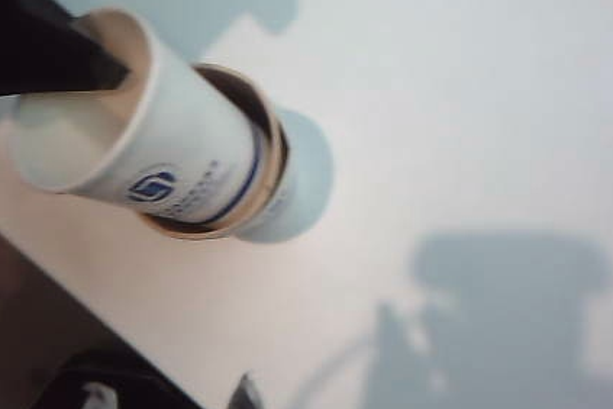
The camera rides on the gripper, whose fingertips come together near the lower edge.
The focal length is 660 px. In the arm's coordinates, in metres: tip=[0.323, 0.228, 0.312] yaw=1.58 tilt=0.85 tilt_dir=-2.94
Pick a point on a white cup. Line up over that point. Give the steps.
White cup: pixel (160, 147)
Going straight down, the gripper lands at: (330, 346)
Offset right in the image ≈ -0.042 m
Offset up in the image ≈ 0.066 m
Image right, in the arm's axes = (cos(yaw), sin(yaw)) = (cos(1.58), sin(1.58)) = (-0.009, 1.000)
Image up, in the arm's axes = (-sin(yaw), cos(yaw)) = (-1.000, -0.009)
Move = offset right × image right + offset up × image up = -0.042 × (-0.009, 1.000) + 0.066 × (-1.000, -0.009) = (-0.066, -0.043) m
New position = tip + move = (0.323, 0.228) + (-0.066, -0.043) = (0.257, 0.185) m
Distance to move = √((-0.066)² + (-0.043)²) = 0.079 m
Lined up to begin with (within 0.02 m)? 0.079 ≥ 0.02, so no
